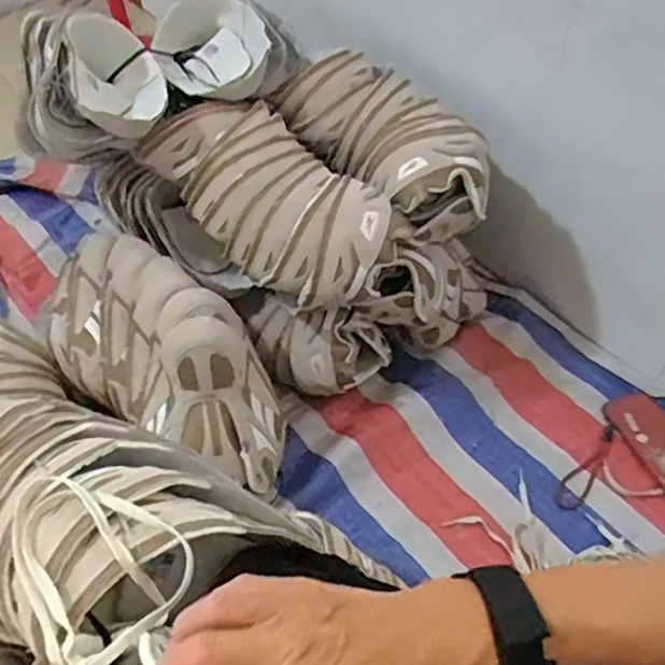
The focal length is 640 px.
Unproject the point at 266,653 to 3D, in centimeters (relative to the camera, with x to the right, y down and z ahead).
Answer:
(-3.1, 15.3, 30.6)

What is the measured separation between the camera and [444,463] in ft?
2.771

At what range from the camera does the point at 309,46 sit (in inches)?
52.00

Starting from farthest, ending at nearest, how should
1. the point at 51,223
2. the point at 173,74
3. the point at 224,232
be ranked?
the point at 51,223 → the point at 173,74 → the point at 224,232

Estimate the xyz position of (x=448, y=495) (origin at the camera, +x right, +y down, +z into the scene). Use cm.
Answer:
(14.9, 21.0, 82.9)

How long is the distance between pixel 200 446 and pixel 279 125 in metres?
0.420

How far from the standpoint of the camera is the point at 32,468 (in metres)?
0.463

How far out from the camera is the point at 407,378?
0.914m

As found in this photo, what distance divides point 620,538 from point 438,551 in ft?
0.717

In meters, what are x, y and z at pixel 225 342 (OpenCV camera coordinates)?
(-0.123, 0.012, 0.740)

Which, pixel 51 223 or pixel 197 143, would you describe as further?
pixel 51 223

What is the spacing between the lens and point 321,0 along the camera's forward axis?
1219 millimetres

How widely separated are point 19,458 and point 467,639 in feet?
1.094

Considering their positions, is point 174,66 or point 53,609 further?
point 174,66

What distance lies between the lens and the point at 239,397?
74.8 cm

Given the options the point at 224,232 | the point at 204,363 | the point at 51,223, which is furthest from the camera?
the point at 51,223

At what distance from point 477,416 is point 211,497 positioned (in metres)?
0.502

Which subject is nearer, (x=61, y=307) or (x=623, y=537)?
(x=623, y=537)

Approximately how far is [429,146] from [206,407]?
39.7 centimetres

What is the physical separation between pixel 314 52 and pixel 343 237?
0.763 metres

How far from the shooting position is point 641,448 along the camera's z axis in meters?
0.851

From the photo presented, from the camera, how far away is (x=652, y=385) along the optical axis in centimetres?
90.8

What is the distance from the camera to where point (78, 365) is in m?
0.809
